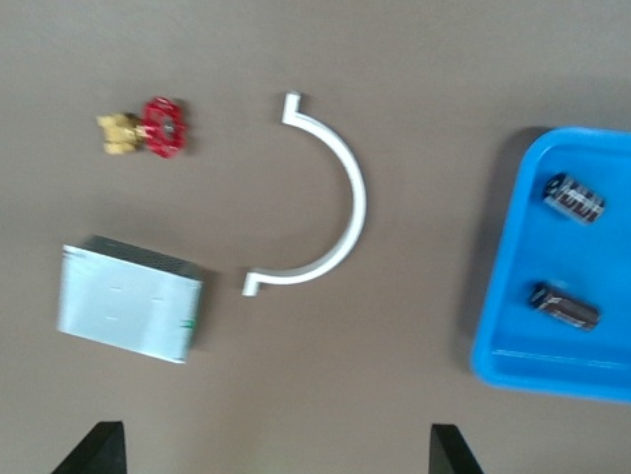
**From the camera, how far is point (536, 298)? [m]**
About 0.505 metres from the camera.

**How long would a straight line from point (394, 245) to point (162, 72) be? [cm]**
It's about 26.9 centimetres.

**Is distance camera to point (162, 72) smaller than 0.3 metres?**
nope

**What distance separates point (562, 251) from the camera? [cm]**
Somewhere near 50.7 centimetres.

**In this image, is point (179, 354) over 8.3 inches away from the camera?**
yep

